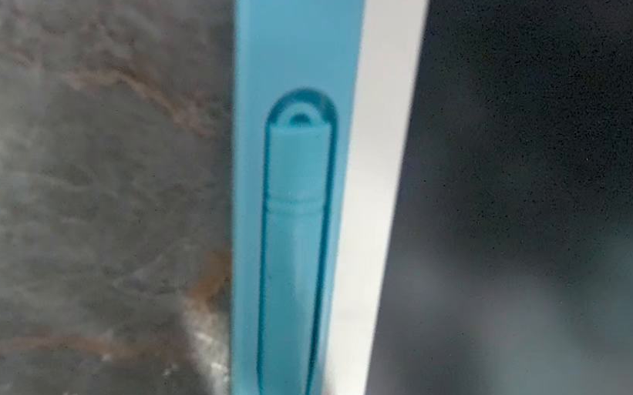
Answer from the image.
Find the distance between the spot at (166, 235) and the camera. Tell me briefly.
Answer: Somewhere near 76 mm.
What's the distance from my viewpoint to the spot at (330, 148)? Tell me briefly.
Answer: 78 mm, roughly.
Which object, the spot at (405, 4) or the spot at (618, 189), has more distance to the camera? Tell me briefly.
Answer: Looks like the spot at (618, 189).
Need to know if the spot at (357, 192) is further from the camera than the spot at (500, 320). True or false?
Answer: false
Give me the range from the camera to the spot at (355, 232). Tell me briefly.
Answer: It's 86 mm away.
